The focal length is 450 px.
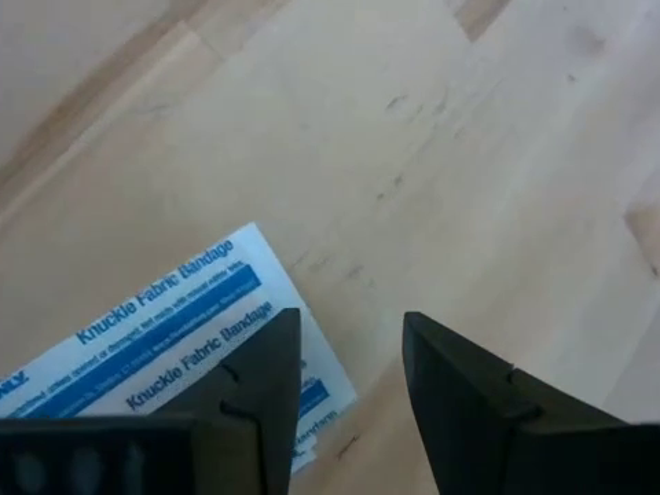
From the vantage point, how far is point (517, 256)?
0.475 feet

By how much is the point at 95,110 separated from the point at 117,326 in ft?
0.153

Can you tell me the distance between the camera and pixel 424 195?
0.128 metres

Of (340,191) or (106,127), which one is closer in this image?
(106,127)

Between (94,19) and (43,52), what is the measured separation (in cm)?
1.3

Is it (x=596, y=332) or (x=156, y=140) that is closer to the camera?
(x=156, y=140)

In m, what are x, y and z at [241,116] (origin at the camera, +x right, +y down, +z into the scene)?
(-0.021, -0.031, 0.105)

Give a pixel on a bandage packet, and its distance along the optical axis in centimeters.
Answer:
[146,343], 9.8 centimeters

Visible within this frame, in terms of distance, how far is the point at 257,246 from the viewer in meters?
0.108

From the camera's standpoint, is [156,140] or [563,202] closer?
[156,140]

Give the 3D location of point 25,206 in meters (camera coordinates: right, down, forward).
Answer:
(-0.062, -0.008, 0.087)

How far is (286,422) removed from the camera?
0.083m

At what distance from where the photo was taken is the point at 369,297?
0.401 feet

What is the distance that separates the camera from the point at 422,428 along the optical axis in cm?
9.2

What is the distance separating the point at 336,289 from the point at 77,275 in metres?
0.061

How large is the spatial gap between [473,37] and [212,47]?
0.257 feet

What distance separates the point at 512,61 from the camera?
140 mm

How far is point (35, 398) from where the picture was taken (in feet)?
0.293
